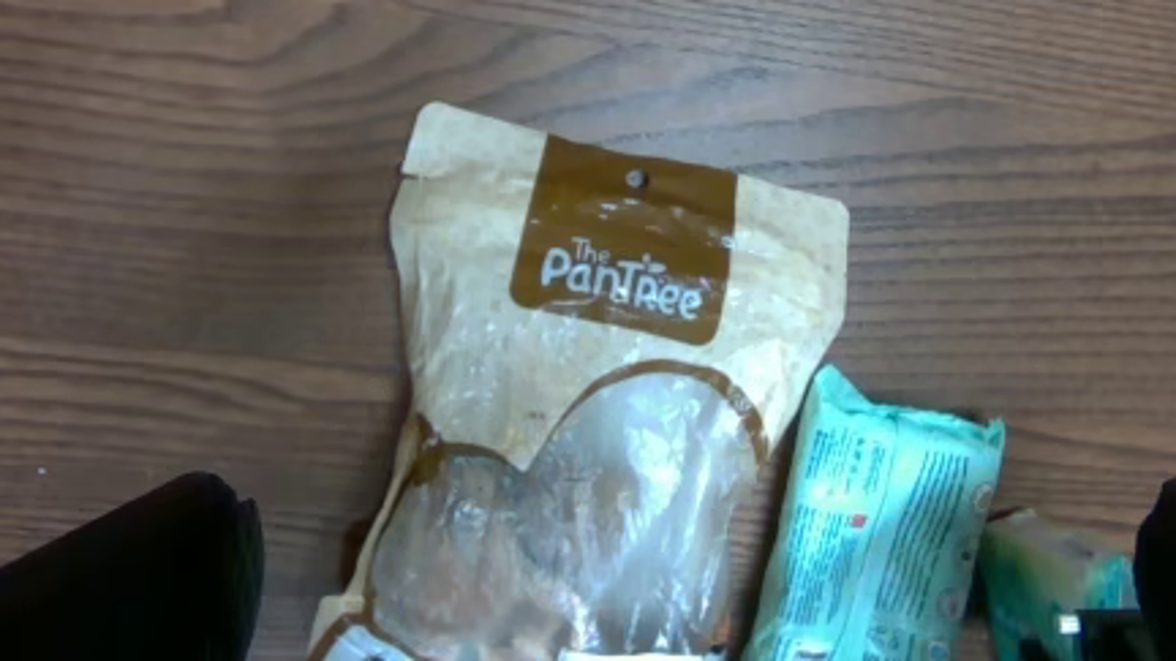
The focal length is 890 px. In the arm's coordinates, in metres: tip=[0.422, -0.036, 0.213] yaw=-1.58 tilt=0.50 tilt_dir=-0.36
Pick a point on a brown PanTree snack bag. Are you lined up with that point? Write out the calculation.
Brown PanTree snack bag: pixel (622, 281)
Spot straight below the gripper: (557, 329)
Error right in the image ≈ 0.021 m
Error up in the image ≈ 0.015 m
Image right, in the arm's axes = (cos(yaw), sin(yaw)) = (cos(-1.58), sin(-1.58)) = (-0.009, -1.000)
Image up, in the arm's axes = (-sin(yaw), cos(yaw)) = (1.000, -0.009)
Move = error right × image right + error up × image up = 0.021 × (-0.009, -1.000) + 0.015 × (1.000, -0.009) = (0.015, -0.021) m
Goal = tip + move = (0.422, -0.036) + (0.015, -0.021) = (0.437, -0.057) m
Length of the move = √(0.015² + (-0.021)²) = 0.026 m
Lined up (within 0.02 m)? 0.026 ≥ 0.02, so no
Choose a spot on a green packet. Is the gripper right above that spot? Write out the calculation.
Green packet: pixel (894, 474)
Spot straight below the gripper: (557, 329)
Error right in the image ≈ 0.116 m
Error up in the image ≈ -0.052 m
Image right, in the arm's axes = (cos(yaw), sin(yaw)) = (cos(-1.58), sin(-1.58)) = (-0.009, -1.000)
Image up, in the arm's axes = (-sin(yaw), cos(yaw)) = (1.000, -0.009)
Move = error right × image right + error up × image up = 0.116 × (-0.009, -1.000) + (-0.052) × (1.000, -0.009) = (-0.053, -0.116) m
Goal = tip + move = (0.422, -0.036) + (-0.053, -0.116) = (0.369, -0.152) m
Length of the move = √((-0.053)² + (-0.116)²) = 0.128 m
Lined up (within 0.02 m)? 0.128 ≥ 0.02, so no
